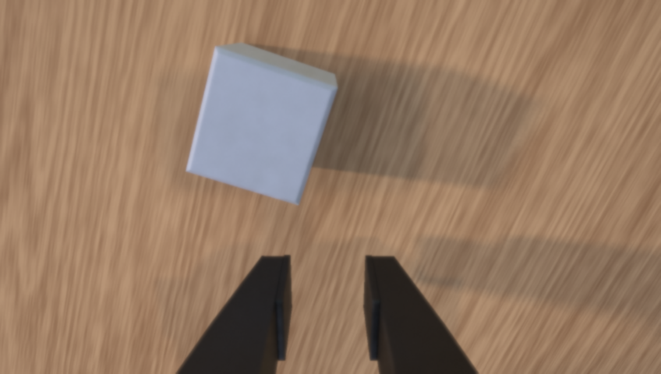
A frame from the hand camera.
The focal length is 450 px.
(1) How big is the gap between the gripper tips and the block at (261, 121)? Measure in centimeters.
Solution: 4.9 cm.
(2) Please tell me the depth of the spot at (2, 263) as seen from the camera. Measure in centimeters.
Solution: 14.8 cm.
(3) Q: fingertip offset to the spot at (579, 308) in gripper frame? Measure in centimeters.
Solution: Right 8.8 cm, down 2.7 cm, forward 2.5 cm.
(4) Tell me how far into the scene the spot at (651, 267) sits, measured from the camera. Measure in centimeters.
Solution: 15.1 cm.
